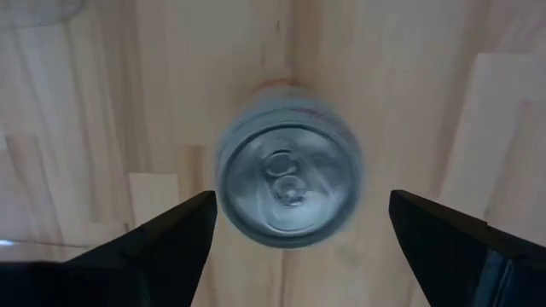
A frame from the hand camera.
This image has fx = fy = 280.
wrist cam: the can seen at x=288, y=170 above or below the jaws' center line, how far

Up 1.5cm.

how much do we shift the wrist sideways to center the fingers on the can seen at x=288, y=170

Left 0.5cm.

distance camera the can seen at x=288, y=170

~10.3cm.

